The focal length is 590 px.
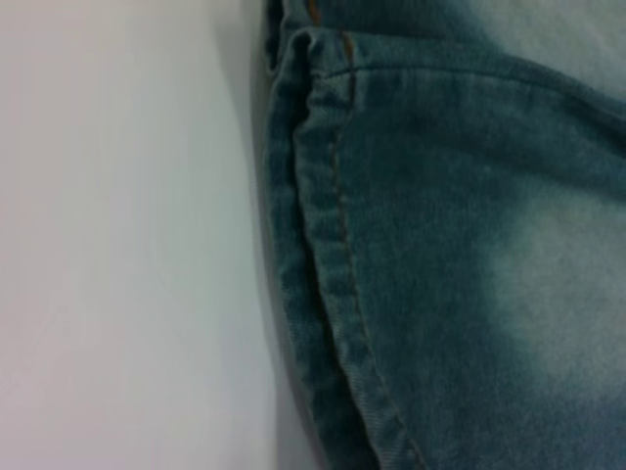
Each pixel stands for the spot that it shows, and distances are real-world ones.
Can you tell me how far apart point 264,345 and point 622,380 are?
0.18 m

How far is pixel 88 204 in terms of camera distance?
0.489 ft

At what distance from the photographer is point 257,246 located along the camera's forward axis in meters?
0.17

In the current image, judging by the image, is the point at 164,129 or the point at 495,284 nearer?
the point at 164,129

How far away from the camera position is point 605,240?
0.885 feet

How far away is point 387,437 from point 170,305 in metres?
0.08

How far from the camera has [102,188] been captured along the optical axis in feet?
0.50

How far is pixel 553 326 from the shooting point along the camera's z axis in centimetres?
24.4

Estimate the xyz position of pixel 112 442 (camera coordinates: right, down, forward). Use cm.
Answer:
(-4.7, 4.9, 14.6)

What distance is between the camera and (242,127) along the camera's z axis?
0.18 metres

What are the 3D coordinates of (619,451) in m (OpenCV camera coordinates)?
(0.135, 0.092, 0.258)

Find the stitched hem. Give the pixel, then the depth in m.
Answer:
(323, 275), 0.184 m

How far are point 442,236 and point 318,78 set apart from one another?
7.8cm

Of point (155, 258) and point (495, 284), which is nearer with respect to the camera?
point (155, 258)

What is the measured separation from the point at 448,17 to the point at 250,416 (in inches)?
6.03

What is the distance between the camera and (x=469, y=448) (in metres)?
0.21

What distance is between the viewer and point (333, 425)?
179mm
